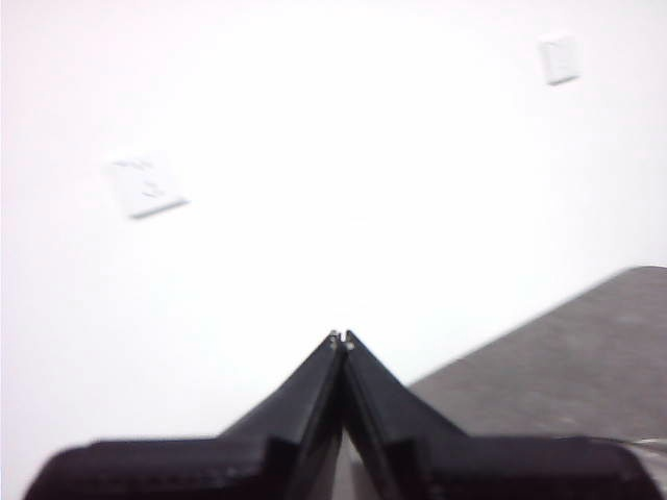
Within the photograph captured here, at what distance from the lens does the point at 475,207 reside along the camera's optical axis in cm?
94.3

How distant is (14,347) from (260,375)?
0.367 metres

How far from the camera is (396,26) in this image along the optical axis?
32.48 inches

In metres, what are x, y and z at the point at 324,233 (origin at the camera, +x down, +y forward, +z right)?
(-0.030, 0.835, -0.030)

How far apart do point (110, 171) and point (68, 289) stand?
184mm

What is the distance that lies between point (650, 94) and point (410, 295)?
720mm

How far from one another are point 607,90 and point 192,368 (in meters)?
0.997

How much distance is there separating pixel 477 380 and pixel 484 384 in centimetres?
1.9

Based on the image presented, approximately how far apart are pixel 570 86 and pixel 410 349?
62.8 centimetres

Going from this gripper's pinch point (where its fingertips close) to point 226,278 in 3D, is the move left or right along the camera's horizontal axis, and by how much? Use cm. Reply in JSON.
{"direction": "left", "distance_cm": 18.9}

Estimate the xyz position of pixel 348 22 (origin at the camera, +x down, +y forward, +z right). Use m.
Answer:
(-0.382, 0.794, 0.012)

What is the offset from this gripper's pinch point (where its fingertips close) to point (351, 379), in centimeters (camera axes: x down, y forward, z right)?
(0.1, -3.0, 0.2)

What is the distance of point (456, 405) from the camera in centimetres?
82.7

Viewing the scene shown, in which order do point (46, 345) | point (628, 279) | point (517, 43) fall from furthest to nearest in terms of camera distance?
point (628, 279) → point (517, 43) → point (46, 345)

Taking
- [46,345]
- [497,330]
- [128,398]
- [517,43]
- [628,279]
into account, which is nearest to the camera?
[46,345]

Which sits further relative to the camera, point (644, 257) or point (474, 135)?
point (644, 257)

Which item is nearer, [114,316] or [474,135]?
[114,316]

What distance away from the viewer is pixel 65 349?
0.704 meters

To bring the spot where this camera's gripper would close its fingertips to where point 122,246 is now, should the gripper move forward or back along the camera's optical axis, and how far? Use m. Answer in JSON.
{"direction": "forward", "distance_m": 0.585}

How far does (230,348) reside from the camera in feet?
2.622

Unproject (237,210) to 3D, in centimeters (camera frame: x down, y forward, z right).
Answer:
(-6.5, 77.2, -17.0)

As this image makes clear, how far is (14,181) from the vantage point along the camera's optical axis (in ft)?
2.155

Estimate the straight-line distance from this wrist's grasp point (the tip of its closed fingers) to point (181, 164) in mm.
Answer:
668

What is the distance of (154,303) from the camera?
2.441 ft

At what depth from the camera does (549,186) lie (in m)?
0.997

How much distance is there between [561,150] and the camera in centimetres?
99.3

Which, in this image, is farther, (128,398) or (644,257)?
(644,257)
